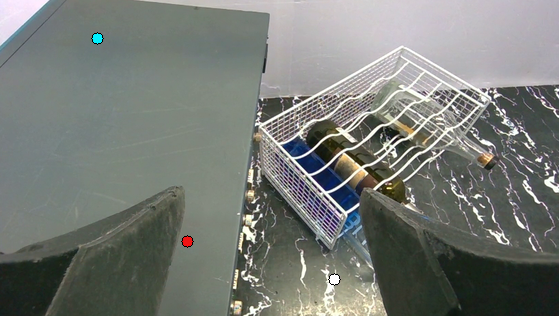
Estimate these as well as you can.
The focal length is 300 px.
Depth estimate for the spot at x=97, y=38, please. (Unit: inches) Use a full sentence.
From the lens, the spot at x=97, y=38 is about 13.2 inches away.
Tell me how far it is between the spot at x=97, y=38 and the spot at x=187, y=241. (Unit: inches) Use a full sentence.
As the crow flies, the spot at x=97, y=38 to the spot at x=187, y=241 is 10.9 inches.
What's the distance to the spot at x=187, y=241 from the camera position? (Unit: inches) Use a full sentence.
The camera is separated from the spot at x=187, y=241 by 8.3 inches.
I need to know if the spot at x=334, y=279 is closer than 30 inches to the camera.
yes
